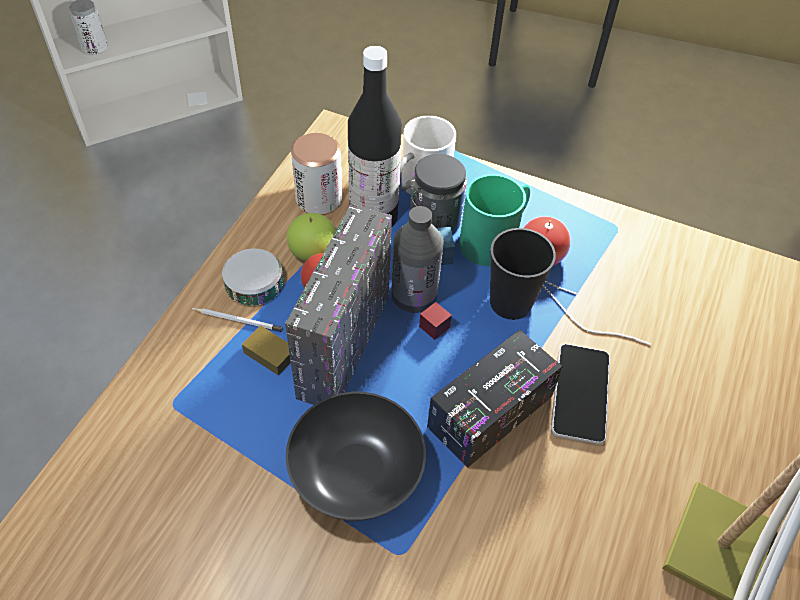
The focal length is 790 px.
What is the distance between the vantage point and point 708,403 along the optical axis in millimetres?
1063

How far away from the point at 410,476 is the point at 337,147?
0.506 m

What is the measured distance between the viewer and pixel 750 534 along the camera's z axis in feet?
3.079

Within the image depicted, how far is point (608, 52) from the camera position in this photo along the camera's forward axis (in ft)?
10.075

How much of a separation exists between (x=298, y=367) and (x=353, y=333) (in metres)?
0.082

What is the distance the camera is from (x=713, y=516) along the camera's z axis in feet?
3.118

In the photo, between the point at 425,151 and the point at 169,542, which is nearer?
the point at 169,542

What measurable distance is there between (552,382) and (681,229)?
1.345 ft

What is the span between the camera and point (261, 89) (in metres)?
2.866

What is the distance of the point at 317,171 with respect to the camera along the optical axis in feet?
3.837

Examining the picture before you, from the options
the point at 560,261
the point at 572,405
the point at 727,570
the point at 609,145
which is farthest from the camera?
the point at 609,145

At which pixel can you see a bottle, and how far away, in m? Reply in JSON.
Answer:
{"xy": [374, 141], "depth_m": 1.079}

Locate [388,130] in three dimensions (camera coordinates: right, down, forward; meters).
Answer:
(-0.016, -0.231, 1.078)

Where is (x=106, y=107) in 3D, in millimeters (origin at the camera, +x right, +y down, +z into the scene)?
(-1021, -669, 2755)

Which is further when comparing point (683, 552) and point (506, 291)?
point (506, 291)

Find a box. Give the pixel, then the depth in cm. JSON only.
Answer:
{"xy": [340, 305], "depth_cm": 92.6}

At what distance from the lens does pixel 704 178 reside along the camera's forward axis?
266.0 cm

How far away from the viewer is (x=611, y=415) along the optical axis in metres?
1.047

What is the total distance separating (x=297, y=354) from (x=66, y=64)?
190.8 centimetres
